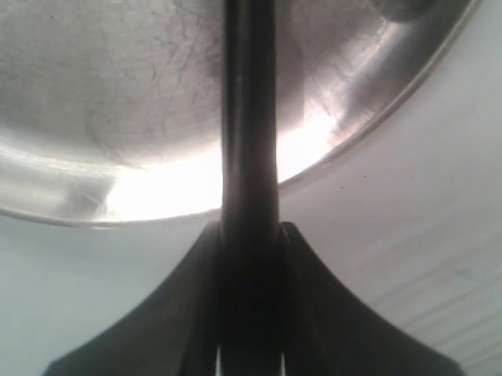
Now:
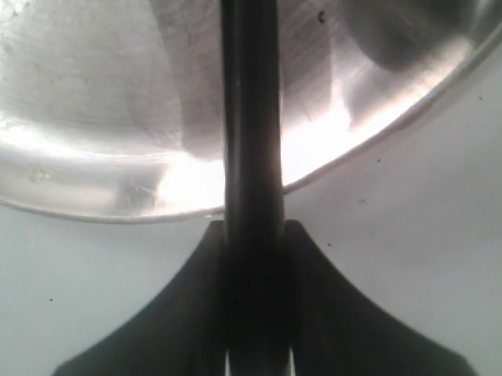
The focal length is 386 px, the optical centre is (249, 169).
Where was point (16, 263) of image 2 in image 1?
out of view
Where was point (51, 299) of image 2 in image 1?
out of view
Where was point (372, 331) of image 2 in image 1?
on the gripper
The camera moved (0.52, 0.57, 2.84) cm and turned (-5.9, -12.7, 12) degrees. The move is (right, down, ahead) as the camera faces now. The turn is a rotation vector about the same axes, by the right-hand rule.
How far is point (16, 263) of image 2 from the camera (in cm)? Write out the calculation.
Match in image 1: out of view, so can't triangulate
Depth by eye ≈ 17.1 cm
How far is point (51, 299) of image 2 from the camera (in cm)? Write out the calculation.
Match in image 1: out of view, so can't triangulate
Depth by eye ≈ 17.7 cm
